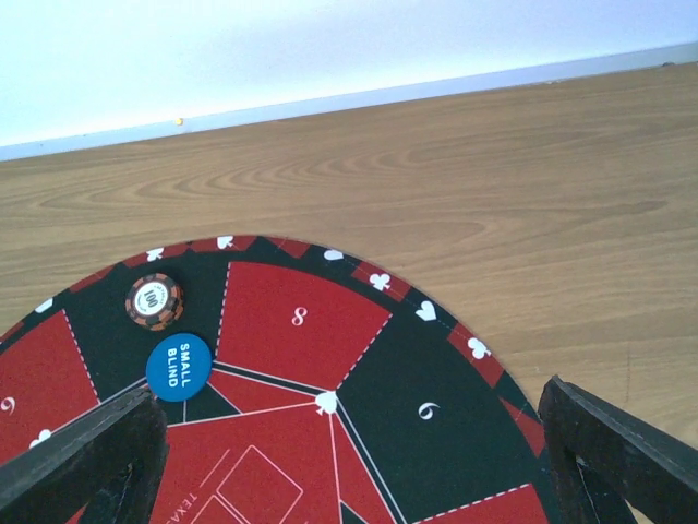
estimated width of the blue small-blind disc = 49 mm
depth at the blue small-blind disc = 305 mm
